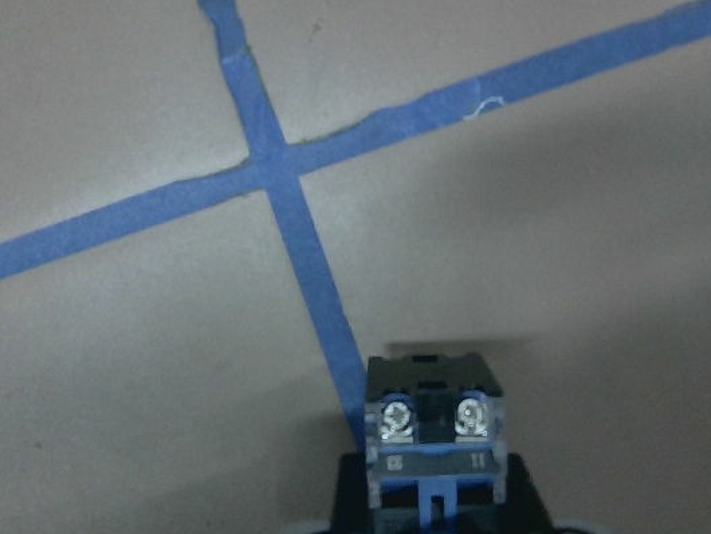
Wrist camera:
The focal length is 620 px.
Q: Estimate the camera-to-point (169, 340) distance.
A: 7.2 inches
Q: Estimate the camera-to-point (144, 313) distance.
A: 7.2 inches
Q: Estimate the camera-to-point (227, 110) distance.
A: 6.9 inches
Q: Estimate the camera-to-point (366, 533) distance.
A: 4.8 inches
